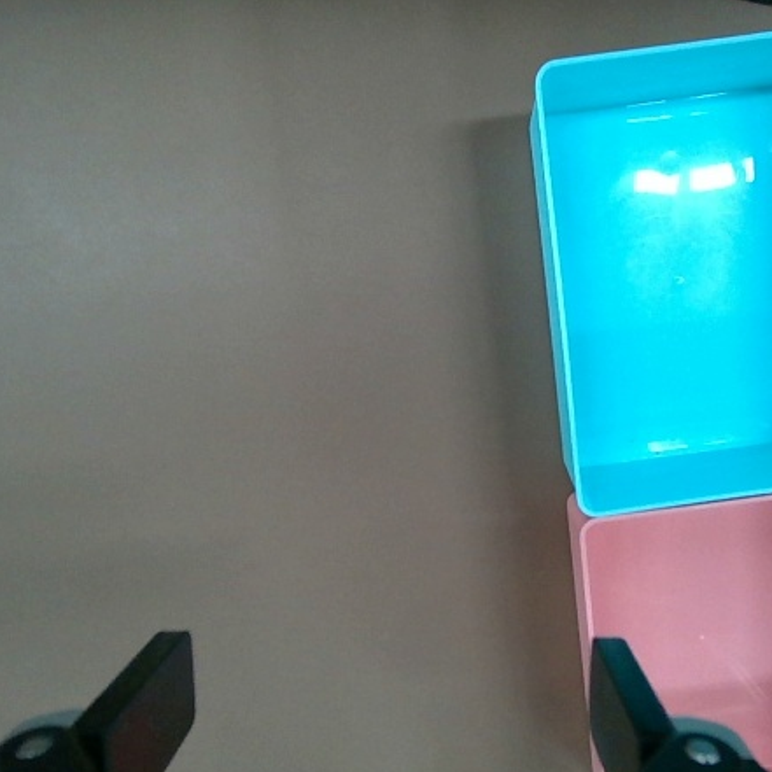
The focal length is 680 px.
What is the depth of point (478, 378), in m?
0.583
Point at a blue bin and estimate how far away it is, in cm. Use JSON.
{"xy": [715, 174], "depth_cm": 56.2}
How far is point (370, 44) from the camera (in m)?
0.539
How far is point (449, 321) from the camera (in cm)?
57.5
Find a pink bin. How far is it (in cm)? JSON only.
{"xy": [755, 608], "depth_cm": 62.3}
